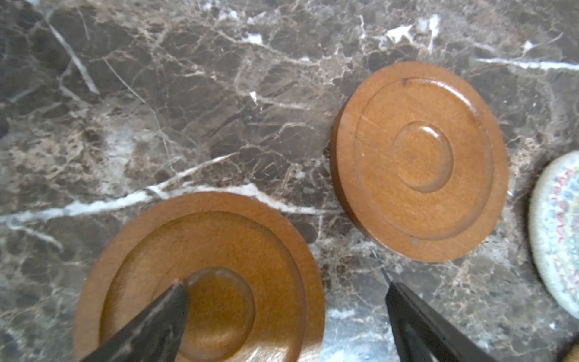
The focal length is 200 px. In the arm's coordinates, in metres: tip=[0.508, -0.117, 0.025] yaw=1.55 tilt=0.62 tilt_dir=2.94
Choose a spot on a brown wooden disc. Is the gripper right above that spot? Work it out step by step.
Brown wooden disc: pixel (419, 152)
Spot straight below the gripper: (285, 298)
Gap right in the picture ≈ 0.083 m
Gap up in the picture ≈ 0.070 m
Picture right, in the arm's axes = (cos(yaw), sin(yaw)) = (cos(1.55), sin(1.55)) = (0.021, 1.000)
Picture up, in the arm's axes = (-sin(yaw), cos(yaw)) = (-1.000, 0.021)
Move = gap right × picture right + gap up × picture up = 0.083 × (0.021, 1.000) + 0.070 × (-1.000, 0.021) = (-0.068, 0.084) m
Goal = tip + move = (0.508, -0.117) + (-0.068, 0.084) = (0.440, -0.033) m
Distance to move = √((-0.068)² + 0.084²) = 0.108 m
Lined up (within 0.02 m)? 0.108 ≥ 0.02, so no
